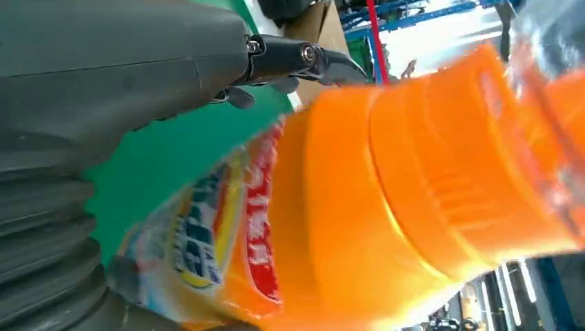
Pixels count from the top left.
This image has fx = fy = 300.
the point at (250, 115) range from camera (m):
0.626
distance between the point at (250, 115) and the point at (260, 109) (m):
0.051
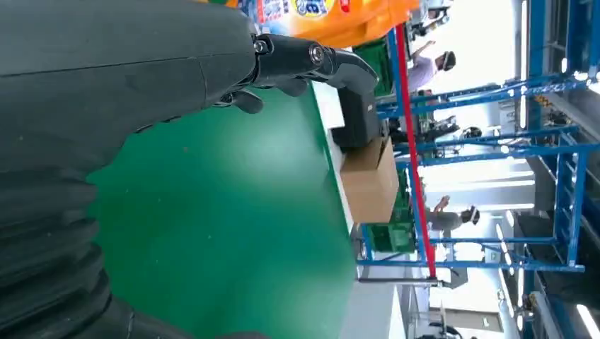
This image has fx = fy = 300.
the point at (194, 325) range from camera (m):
0.334
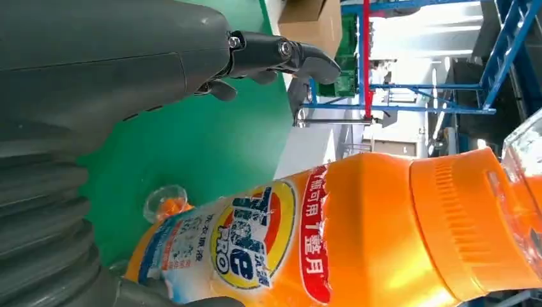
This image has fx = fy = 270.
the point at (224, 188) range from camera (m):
0.565
